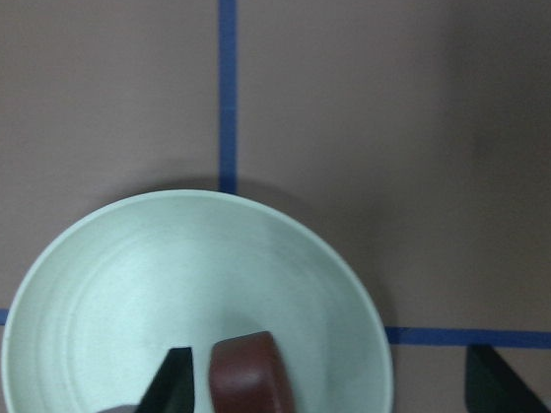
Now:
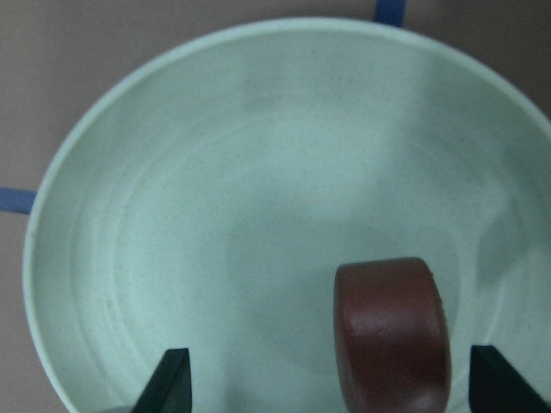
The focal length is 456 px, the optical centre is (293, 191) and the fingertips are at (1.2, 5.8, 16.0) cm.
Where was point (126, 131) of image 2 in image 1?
[67, 264]
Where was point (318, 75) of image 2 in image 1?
[187, 218]
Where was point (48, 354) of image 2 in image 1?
out of view
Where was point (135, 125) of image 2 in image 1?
[72, 260]
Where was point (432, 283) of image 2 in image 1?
[273, 348]
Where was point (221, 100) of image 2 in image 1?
[127, 238]
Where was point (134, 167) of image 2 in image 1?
[75, 287]
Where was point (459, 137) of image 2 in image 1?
[283, 247]
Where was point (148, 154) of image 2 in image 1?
[83, 277]
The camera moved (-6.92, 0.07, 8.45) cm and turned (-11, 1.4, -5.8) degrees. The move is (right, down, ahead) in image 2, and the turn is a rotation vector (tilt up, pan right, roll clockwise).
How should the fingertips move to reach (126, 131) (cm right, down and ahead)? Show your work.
Match in image 1: (67, 264)
Lens distortion: small
With the camera's turn undone = (67, 264) rotated by (11, -1.4, 5.8) degrees = (53, 153)
Parallax in x = 53 − 126 = -73 px
Pixels from centre = 53 − 293 = -240 px
Depth = (focal length × move right − pixels from centre × move ahead) / parallax = (456 × (-6.92) − (-240) × 8.45) / (-73) = (-3155.52 − (-2028)) / (-73) = -1127.52 / (-73) = 15.4 cm
Right of the camera = (x − centre x) × depth / focal length = (126 − 293) × 15.4 / 456 = -5.6 cm
Down from the camera = (y − centre y) × depth / focal length = (131 − 191) × 15.4 / 456 = -2.0 cm
From the fingertips = (right, down, depth) − fingertips = (-5.6, -2.0, 15.4) − (1.2, 5.8, 16.0) = (-6.8, -7.8, -0.6) cm
Between the fingers? no
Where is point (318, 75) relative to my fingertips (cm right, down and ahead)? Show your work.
Match in image 1: (187, 218)
Lens distortion: small
With the camera's turn undone = (187, 218) rotated by (11, -1.4, 5.8) degrees = (176, 118)
Parallax in x = 176 − 318 = -142 px
Pixels from centre = 176 − 293 = -117 px
Depth = (focal length × move right − pixels from centre × move ahead) / parallax = (456 × (-6.92) − (-117) × 8.45) / (-142) = (-3155.52 − (-988.65)) / (-142) = -2166.87 / (-142) = 15.3 cm
Right of the camera = (x − centre x) × depth / focal length = (318 − 293) × 15.3 / 456 = 0.8 cm
Down from the camera = (y − centre y) × depth / focal length = (75 − 191) × 15.3 / 456 = -3.9 cm
From the fingertips = (right, down, depth) − fingertips = (0.8, -3.9, 15.3) − (1.2, 5.8, 16.0) = (-0.4, -9.7, -0.7) cm
Between the fingers? no
